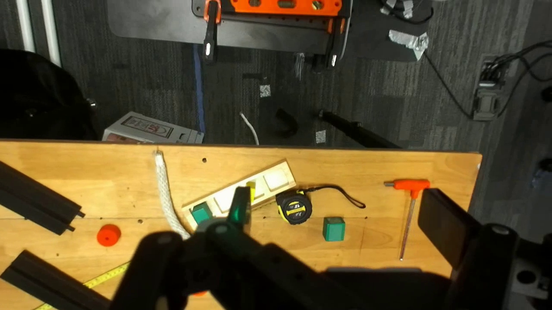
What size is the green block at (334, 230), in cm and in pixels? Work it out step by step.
Physical span ≈ 4.7 cm
Edges: (334, 217), (334, 240)
Span in pixels = 240 - 217 = 23 px
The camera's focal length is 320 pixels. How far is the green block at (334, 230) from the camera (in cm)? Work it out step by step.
Depth = focal length · physical span / span in pixels = 320 · 4.7 / 23 = 65.4 cm
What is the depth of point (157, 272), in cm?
9.1
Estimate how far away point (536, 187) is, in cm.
184.1
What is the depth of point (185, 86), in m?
1.399
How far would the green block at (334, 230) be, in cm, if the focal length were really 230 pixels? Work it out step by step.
Depth = focal length · physical span / span in pixels = 230 · 4.7 / 23 = 47.0 cm
